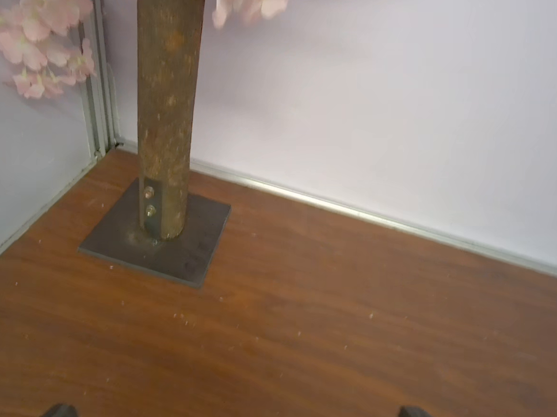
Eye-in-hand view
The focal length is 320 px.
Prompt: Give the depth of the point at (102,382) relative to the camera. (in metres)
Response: 0.238 metres

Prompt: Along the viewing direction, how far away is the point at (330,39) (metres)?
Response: 0.418 metres

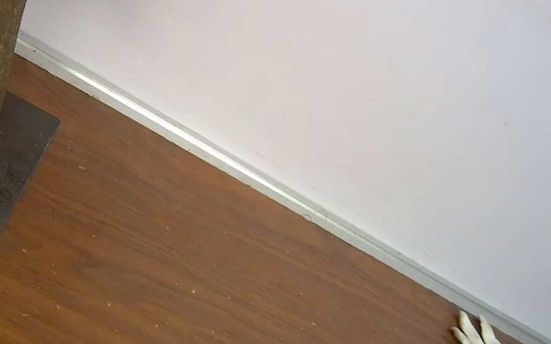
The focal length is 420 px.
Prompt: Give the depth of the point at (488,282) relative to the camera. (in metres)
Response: 0.731 metres

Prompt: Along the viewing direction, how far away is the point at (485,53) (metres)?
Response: 0.483 metres

